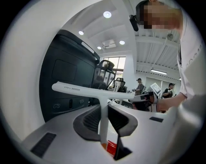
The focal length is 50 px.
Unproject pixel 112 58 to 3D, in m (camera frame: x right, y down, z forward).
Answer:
(1.174, -2.719, 5.464)

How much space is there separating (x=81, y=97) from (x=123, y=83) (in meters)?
1.924

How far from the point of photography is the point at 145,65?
7.681 feet

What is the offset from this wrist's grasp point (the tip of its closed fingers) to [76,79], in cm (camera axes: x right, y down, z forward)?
(-21.3, -6.4, 23.3)

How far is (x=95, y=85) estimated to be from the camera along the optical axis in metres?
0.847

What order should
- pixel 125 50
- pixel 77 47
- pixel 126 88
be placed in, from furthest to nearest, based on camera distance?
pixel 125 50
pixel 126 88
pixel 77 47

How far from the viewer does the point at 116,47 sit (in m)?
4.622

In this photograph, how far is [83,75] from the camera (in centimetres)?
39.7

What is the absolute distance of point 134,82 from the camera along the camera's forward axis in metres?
3.946

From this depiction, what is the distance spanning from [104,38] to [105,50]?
1550 millimetres

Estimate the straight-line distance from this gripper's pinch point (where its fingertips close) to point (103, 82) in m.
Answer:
0.798

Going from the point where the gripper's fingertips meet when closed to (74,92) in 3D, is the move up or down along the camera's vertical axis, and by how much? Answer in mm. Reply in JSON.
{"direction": "up", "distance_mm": 28}

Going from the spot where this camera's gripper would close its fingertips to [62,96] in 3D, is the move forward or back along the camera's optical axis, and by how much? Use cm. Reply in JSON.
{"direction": "forward", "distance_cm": 15.4}

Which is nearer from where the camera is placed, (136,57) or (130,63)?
(136,57)

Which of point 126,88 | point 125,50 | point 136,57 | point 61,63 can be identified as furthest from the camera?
point 125,50

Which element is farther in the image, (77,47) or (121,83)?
(121,83)

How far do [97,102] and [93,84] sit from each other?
1.088 feet

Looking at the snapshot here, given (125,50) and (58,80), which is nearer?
(58,80)

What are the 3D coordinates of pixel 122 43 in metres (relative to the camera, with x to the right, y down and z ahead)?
(1.766, -3.494, 3.657)

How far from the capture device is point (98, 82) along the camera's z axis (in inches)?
33.79

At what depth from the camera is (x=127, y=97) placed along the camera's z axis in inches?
4.79

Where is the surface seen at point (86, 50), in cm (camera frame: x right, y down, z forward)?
(-12.2, -22.9, 31.2)

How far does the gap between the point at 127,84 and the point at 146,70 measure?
2012 mm

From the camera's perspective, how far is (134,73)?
157.05 inches

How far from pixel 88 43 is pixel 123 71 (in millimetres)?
4903

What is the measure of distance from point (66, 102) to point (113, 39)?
538.2 centimetres

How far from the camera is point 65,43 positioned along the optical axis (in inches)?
8.38
